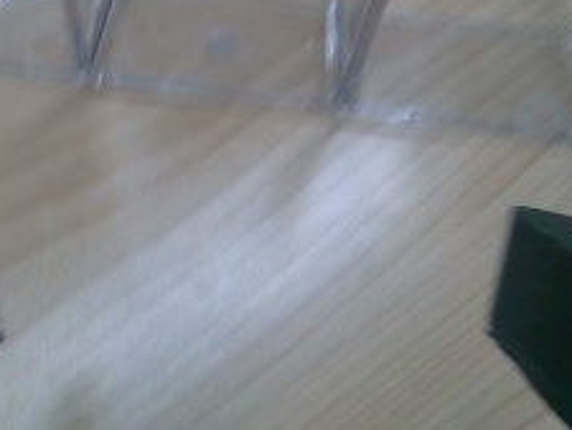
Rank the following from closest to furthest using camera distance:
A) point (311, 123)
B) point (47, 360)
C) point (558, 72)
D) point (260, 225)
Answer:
1. point (47, 360)
2. point (260, 225)
3. point (311, 123)
4. point (558, 72)

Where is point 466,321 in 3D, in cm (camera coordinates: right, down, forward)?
(4.6, 2.8, 15.0)

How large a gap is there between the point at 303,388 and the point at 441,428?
3.4 centimetres

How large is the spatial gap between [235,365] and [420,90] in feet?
0.356

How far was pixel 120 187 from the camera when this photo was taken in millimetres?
152

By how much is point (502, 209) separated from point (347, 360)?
0.067 m

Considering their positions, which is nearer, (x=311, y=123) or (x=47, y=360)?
(x=47, y=360)

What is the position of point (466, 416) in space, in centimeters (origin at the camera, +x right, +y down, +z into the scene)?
(4.3, 4.9, 13.8)

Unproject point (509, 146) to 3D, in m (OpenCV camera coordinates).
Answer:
(0.068, -0.021, 0.181)

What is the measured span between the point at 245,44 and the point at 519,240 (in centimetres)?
12.4

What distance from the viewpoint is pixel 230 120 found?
0.169 m

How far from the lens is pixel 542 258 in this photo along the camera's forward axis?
0.277 feet

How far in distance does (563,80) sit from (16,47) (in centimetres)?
18.1

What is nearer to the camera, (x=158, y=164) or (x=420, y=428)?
(x=420, y=428)

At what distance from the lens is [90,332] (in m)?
0.131

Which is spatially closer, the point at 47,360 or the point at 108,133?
the point at 47,360

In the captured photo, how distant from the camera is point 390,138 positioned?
175 millimetres

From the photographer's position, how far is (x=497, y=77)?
19.5 centimetres

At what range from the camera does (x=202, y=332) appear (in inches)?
5.37

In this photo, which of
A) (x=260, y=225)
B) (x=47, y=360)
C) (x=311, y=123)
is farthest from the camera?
(x=311, y=123)

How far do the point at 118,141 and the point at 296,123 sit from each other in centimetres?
5.4

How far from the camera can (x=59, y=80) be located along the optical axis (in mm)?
167

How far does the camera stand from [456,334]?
148 millimetres
